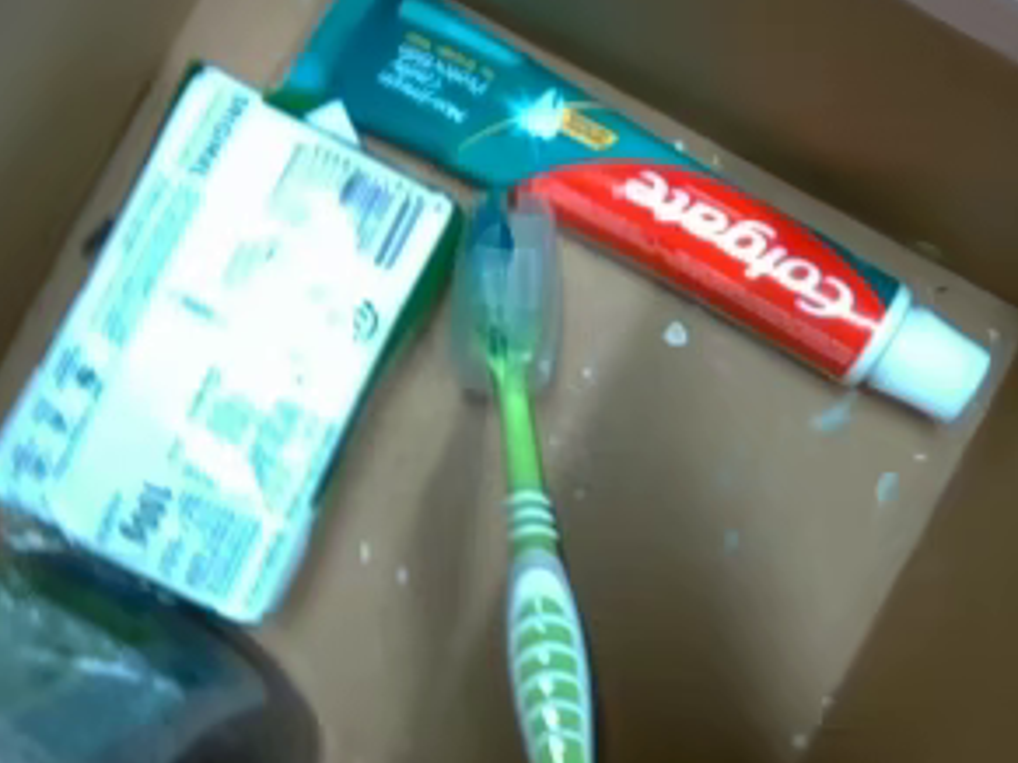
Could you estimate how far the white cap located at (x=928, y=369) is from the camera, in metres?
Approx. 0.219 m.
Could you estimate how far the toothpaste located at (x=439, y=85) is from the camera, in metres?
Approx. 0.217 m.
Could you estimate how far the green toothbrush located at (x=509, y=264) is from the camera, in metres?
Approx. 0.209 m.
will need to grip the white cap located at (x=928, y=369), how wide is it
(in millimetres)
Approx. 20 mm.
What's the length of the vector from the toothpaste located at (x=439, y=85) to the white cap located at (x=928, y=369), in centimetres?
Approx. 10.8 cm.
